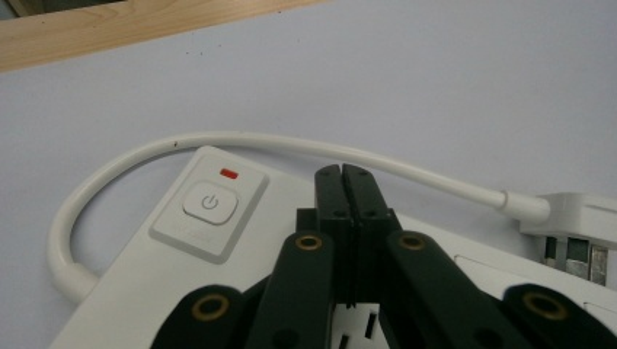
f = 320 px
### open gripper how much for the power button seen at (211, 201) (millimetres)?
about 18 millimetres

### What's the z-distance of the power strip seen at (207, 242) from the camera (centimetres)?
about 10.4 centimetres

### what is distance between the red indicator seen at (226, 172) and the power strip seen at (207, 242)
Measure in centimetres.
about 2.8 centimetres

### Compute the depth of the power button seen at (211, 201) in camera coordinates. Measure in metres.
about 0.112 metres

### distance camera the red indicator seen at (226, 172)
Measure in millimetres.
about 120 millimetres

